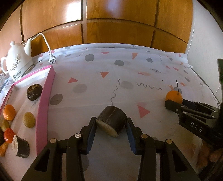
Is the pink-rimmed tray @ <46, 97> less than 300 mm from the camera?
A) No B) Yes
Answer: B)
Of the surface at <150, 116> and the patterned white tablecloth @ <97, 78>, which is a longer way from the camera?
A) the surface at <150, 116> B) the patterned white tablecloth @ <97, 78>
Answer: B)
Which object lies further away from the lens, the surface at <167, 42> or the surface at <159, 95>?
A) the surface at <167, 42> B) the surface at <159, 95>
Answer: A)
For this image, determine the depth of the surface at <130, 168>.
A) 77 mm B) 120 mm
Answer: A)
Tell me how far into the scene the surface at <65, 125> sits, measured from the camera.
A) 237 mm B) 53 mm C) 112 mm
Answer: C)
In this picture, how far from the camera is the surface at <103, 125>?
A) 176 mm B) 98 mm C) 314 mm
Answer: B)
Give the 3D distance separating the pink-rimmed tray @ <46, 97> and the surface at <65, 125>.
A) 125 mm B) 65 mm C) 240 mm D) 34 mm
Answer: B)
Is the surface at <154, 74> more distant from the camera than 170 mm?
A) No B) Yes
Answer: B)
